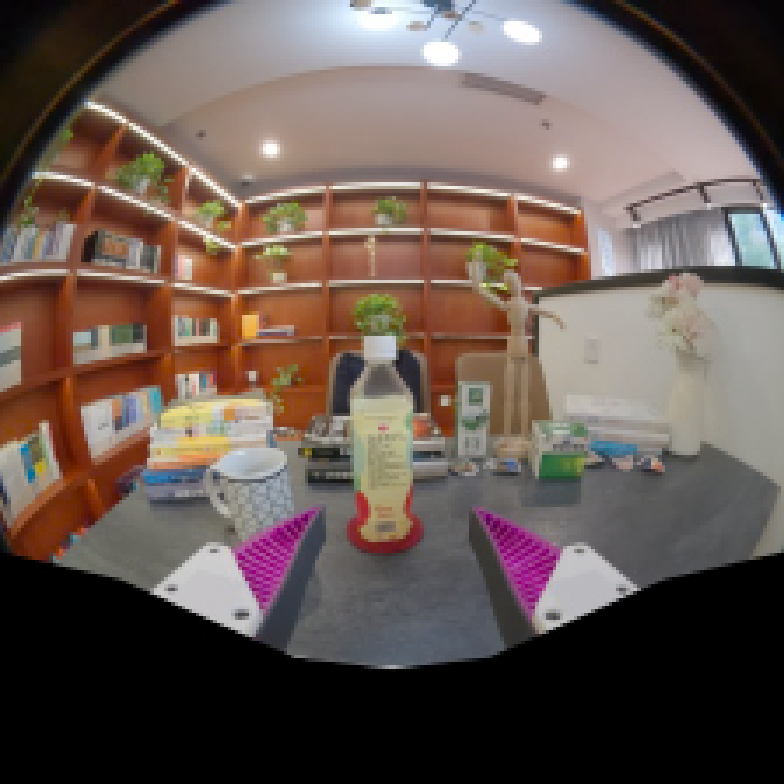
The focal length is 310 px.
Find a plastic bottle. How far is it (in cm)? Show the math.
Pixel: (379, 400)
Endpoints: (351, 444), (411, 444)
Apparent size = 411 - 351 = 60 px
True size ≈ 5.3 cm
Depth = focal length · true size / apparent size = 310 · 5.3 / 60 = 27.4 cm
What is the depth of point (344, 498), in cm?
40.2
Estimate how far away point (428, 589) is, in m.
0.233
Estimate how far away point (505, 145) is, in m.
1.616
